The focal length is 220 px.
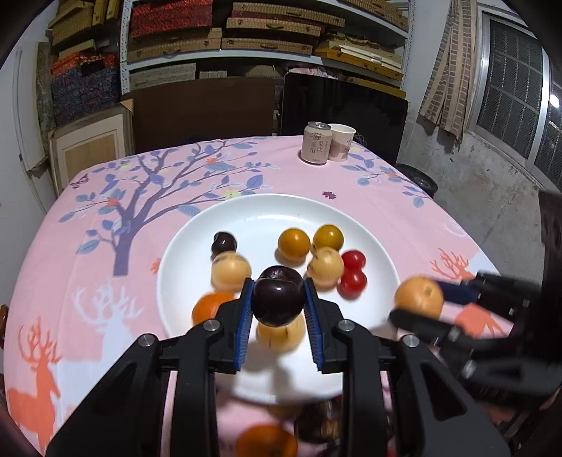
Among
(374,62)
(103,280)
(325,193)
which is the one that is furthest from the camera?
(374,62)

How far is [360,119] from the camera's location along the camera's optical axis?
1.234 meters

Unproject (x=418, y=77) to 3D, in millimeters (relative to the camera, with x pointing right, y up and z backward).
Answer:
(1096, 1205, -1086)

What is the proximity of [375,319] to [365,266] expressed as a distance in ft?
0.240

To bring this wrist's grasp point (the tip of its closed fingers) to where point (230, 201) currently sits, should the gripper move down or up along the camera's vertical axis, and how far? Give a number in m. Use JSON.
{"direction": "up", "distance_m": 0.075}

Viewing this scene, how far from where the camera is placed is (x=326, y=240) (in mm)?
248

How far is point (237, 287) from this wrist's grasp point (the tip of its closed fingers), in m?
0.084

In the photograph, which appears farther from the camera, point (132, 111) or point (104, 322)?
point (132, 111)

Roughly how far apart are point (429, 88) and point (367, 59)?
1.617 feet

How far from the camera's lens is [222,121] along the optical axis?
1094mm

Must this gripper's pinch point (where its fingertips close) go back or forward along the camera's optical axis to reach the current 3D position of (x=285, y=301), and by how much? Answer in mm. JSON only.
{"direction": "back", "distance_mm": 32}

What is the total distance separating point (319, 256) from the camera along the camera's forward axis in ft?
0.715

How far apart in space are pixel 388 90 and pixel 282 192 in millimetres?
1473

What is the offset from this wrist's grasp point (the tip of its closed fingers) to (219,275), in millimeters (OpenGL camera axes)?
(-56, -8, -69)

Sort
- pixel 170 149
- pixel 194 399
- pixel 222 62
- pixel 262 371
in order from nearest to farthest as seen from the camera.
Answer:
pixel 194 399 → pixel 262 371 → pixel 170 149 → pixel 222 62

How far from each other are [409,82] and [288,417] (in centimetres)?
201.5

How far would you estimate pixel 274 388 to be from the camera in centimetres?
13.8

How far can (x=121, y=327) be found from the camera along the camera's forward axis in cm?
16.8

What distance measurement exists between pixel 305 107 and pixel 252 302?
49.97 inches

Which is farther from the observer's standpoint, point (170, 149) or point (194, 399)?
point (170, 149)

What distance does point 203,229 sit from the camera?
0.253 metres

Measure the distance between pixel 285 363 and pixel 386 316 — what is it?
112 millimetres

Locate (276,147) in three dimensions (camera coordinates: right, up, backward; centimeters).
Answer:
(-0.4, 21.6, -52.3)

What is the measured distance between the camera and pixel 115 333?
0.527ft

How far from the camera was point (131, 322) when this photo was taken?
0.176 m

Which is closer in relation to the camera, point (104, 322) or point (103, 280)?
point (104, 322)

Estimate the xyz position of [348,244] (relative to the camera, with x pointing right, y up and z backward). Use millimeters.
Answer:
(94, -17, -276)
